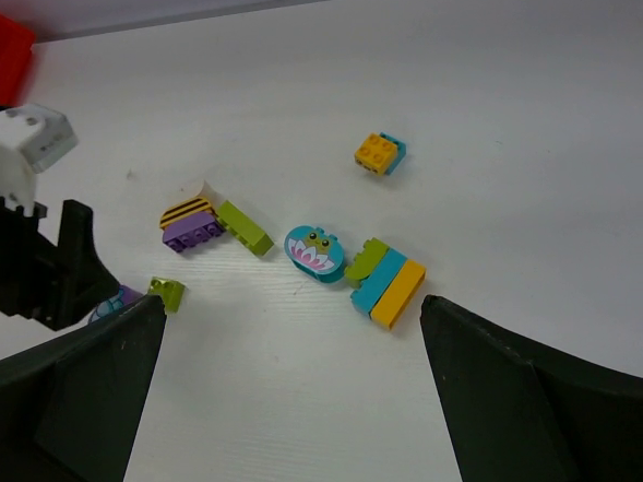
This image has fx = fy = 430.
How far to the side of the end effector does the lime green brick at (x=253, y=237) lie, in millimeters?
Estimate: 38 mm left.
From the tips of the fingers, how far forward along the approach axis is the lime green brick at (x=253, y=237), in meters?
Still 0.212 m.
